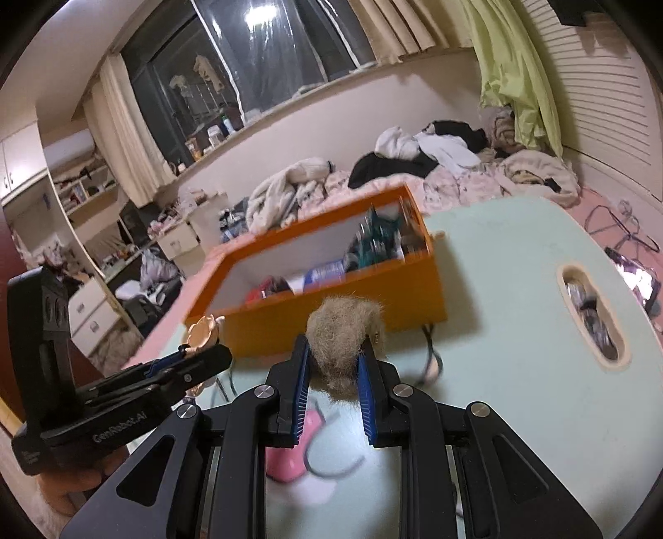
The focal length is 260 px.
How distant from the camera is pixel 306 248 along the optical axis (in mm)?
304

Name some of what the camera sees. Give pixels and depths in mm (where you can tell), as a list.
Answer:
- brown fur pompom (341,332): 109 mm
- toy (203,328)

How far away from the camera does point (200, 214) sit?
1.374m

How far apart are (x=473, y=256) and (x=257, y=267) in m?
0.261

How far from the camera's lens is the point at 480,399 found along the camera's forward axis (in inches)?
4.83

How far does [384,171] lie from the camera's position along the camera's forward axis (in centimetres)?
96.8

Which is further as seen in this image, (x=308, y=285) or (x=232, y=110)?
(x=232, y=110)

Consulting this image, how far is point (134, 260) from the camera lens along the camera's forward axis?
62.04 inches

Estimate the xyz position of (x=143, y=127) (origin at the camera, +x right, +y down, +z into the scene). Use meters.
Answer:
(-1.439, -1.164, 1.313)

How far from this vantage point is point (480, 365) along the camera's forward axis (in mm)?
140

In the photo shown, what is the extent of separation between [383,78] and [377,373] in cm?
139.3

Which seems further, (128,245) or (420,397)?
(128,245)

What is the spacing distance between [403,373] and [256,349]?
14.0 cm

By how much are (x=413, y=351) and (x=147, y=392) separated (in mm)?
166

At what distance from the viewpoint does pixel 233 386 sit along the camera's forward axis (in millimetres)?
225

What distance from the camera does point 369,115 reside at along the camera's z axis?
1107 millimetres

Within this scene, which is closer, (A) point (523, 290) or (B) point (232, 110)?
(A) point (523, 290)

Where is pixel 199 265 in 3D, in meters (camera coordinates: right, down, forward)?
(-0.820, -0.083, 1.451)
